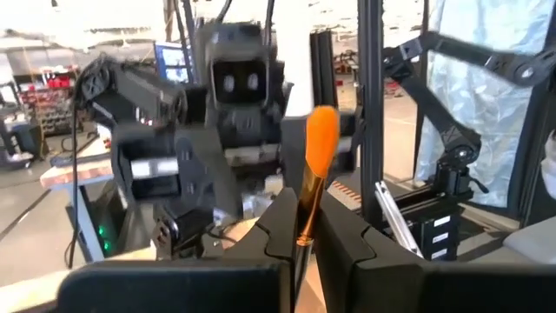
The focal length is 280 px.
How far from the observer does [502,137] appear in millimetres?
1784

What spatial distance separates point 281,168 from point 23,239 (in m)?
3.189

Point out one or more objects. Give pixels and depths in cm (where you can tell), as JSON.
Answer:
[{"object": "paintbrush", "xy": [306, 204], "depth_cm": 8.9}, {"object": "ferrule", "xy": [302, 228]}]

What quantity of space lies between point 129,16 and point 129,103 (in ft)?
17.141

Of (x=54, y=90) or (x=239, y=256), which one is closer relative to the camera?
(x=239, y=256)

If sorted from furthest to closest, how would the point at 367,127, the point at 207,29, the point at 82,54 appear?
the point at 82,54 > the point at 367,127 > the point at 207,29

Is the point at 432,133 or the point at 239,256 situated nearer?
the point at 239,256

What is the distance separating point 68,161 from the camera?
54.48 inches

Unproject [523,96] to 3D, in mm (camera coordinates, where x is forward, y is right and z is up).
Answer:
(1652, 1447, 372)

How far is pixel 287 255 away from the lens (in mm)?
61

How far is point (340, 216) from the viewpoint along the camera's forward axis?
0.082m

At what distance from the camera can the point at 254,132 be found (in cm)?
22.2

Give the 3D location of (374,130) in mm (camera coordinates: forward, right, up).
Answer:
(503, 170, 50)

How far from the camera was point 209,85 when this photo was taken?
0.217 meters

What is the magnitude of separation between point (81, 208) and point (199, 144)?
1.448m

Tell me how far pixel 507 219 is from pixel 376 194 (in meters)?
1.928

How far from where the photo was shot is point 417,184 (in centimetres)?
247.7

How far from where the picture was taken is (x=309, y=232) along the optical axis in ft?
0.295
